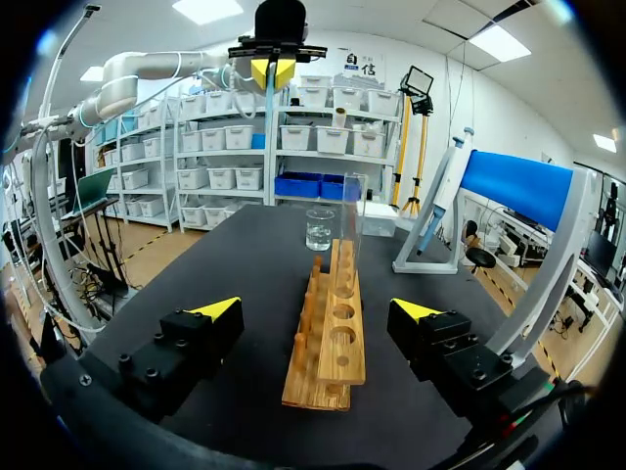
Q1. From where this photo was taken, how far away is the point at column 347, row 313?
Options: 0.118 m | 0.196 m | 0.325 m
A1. 0.196 m

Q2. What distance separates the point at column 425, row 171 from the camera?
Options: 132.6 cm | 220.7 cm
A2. 220.7 cm

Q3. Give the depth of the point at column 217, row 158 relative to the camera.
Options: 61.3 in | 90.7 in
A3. 90.7 in

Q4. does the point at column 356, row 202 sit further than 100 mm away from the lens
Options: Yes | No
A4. Yes

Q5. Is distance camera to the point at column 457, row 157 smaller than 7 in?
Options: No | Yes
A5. No

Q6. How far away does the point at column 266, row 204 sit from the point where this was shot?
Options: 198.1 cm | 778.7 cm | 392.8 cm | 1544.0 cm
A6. 198.1 cm

